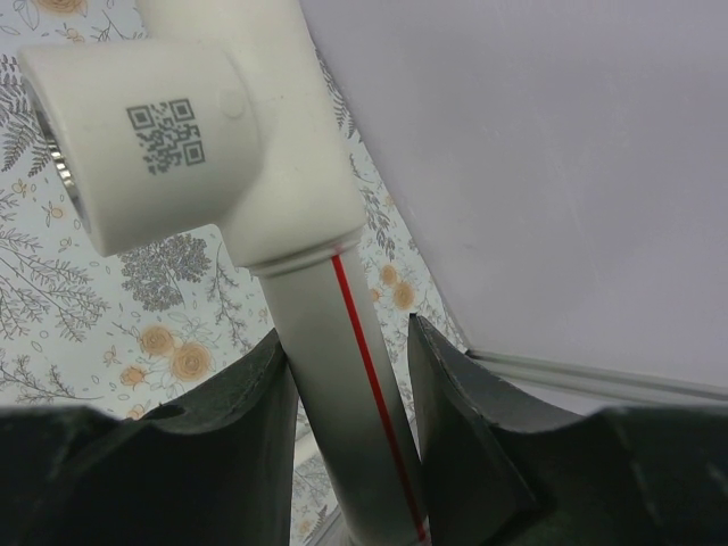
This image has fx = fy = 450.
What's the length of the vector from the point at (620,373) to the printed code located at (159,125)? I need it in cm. 62.7 centimeters.
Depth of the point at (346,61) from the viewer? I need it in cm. 54.9 centimeters.
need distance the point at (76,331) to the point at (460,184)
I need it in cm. 44.2 centimeters.
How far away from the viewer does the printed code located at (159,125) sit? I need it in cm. 7.4 centimeters.
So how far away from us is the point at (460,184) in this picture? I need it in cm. 55.4 centimeters.
